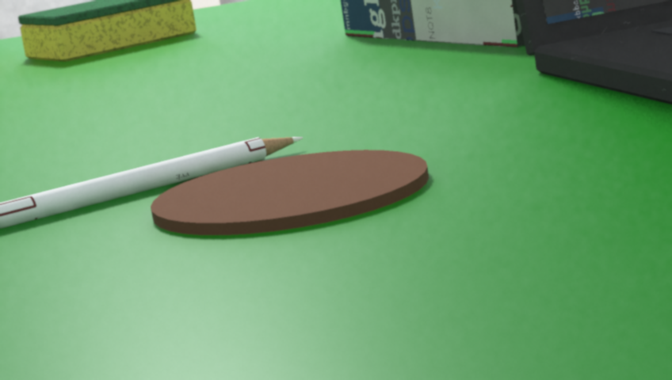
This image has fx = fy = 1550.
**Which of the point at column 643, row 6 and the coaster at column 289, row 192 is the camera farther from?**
point at column 643, row 6

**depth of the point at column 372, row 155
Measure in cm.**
54.5

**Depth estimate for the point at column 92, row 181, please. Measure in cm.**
55.2

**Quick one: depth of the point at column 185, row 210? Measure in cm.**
50.3

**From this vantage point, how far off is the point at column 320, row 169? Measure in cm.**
53.6

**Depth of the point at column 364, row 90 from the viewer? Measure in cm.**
70.9

